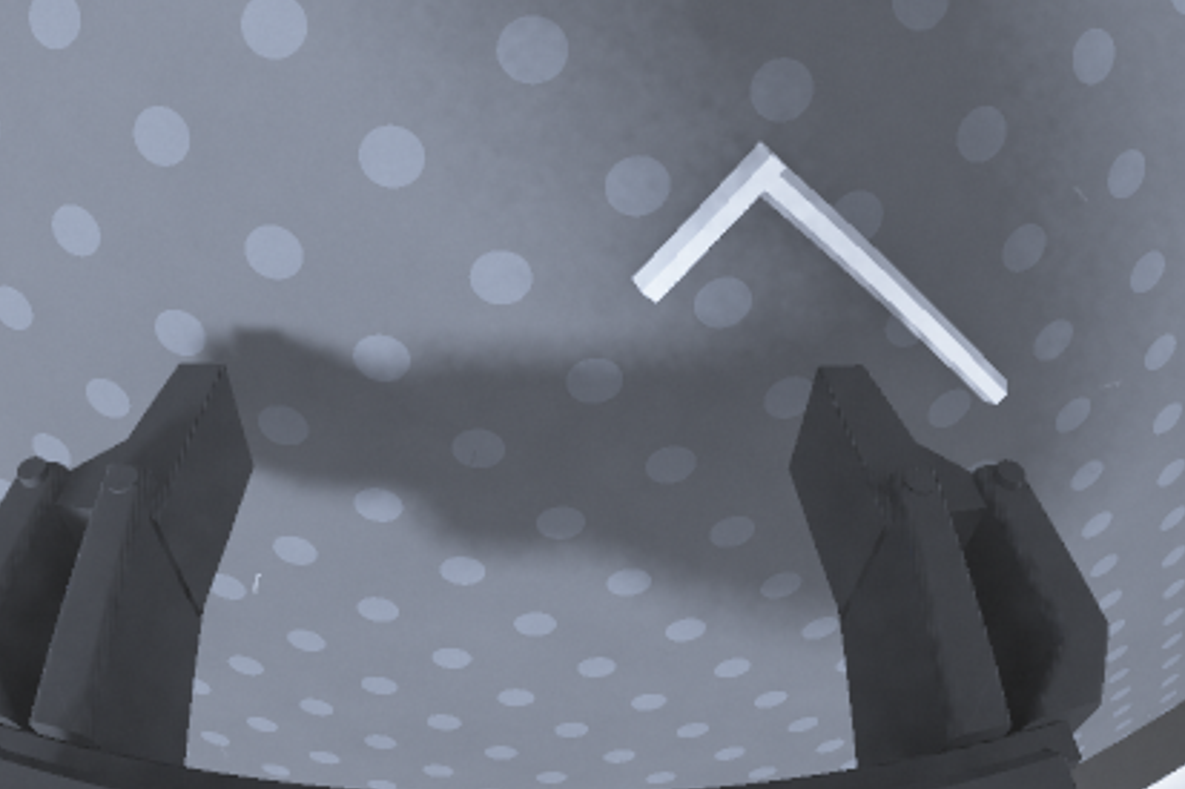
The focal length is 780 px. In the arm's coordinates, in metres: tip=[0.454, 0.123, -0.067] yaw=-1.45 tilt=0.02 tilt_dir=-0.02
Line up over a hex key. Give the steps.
Hex key: at (842, 248)
Going straight down, the gripper lands at: (521, 373)
Gap right in the image ≈ 0.051 m
Gap up in the image ≈ 0.028 m
Image right, in the arm's axes = (cos(yaw), sin(yaw)) = (cos(-1.45), sin(-1.45)) = (0.121, -0.993)
Image up, in the arm's axes = (-sin(yaw), cos(yaw)) = (0.993, 0.121)
Move = gap right × image right + gap up × image up = 0.051 × (0.121, -0.993) + 0.028 × (0.993, 0.121) = (0.034, -0.047) m
Goal = tip + move = (0.454, 0.123) + (0.034, -0.047) = (0.488, 0.076) m
Length of the move = √(0.034² + (-0.047)²) = 0.058 m
Lined up before the move (within 0.02 m)? 0.058 ≥ 0.02, so no
